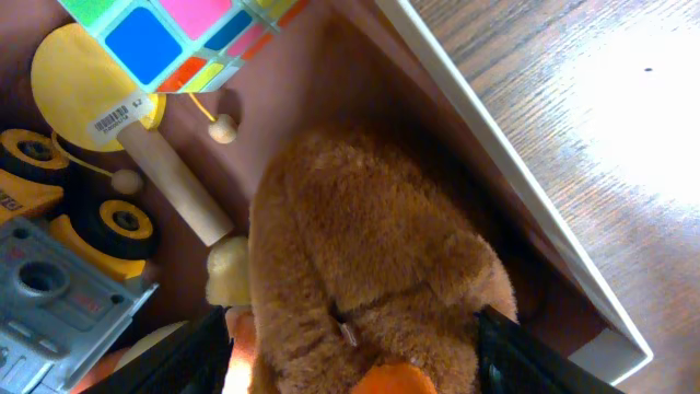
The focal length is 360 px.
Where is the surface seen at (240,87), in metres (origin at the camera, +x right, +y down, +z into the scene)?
(-0.047, -0.047, 0.149)

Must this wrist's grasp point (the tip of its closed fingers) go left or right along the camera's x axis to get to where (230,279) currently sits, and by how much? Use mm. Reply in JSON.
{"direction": "left", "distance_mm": 52}

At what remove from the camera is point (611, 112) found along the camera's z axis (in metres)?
0.162

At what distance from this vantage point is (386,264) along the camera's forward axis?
0.088 meters

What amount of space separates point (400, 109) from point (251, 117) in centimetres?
6.5

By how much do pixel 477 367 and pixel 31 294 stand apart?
0.133 metres

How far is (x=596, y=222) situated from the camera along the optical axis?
178mm

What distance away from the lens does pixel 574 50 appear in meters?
0.153

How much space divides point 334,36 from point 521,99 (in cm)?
8.7

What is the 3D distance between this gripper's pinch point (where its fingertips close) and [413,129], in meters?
0.084

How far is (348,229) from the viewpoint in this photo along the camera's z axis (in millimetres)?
93

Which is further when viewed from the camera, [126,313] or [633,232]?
[633,232]

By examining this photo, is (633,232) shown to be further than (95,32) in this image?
Yes

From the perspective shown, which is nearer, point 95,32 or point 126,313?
point 95,32

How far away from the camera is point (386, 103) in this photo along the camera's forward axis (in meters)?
0.154

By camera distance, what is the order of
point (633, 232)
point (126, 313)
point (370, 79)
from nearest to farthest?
point (126, 313), point (370, 79), point (633, 232)

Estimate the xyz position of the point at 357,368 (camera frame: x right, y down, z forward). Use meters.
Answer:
(0.001, 0.038, 0.080)

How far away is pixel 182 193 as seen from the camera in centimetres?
14.9

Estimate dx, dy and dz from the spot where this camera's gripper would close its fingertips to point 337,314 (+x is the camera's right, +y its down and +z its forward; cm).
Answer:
(-0.2, -0.6, -1.1)

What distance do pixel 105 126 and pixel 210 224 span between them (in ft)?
0.187

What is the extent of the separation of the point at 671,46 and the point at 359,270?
0.175 m

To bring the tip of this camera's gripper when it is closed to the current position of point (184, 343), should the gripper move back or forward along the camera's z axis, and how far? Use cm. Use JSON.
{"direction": "back", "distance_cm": 2.3}

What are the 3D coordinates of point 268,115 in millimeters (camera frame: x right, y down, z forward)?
(-35, -36, 153)

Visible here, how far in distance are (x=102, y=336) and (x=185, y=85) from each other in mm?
89

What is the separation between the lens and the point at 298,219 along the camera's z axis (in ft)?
0.316

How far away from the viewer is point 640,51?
0.155 metres

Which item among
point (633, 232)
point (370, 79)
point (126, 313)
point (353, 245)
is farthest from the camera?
point (633, 232)
